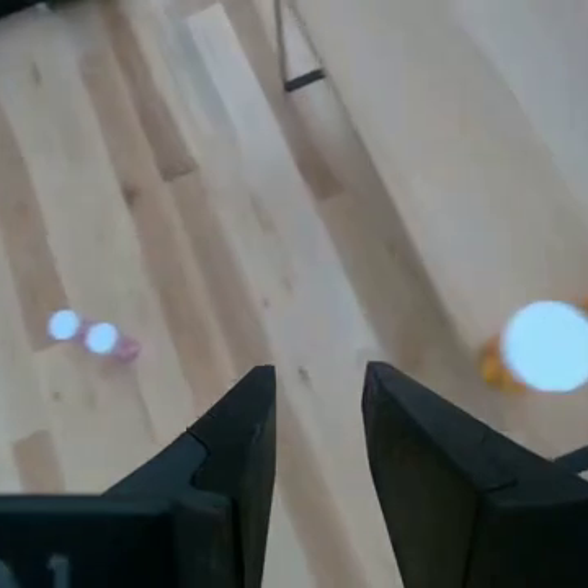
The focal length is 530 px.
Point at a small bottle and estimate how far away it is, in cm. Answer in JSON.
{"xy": [546, 356], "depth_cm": 25.5}
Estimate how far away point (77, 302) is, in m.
0.52
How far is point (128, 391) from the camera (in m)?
0.49
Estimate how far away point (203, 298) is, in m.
0.51
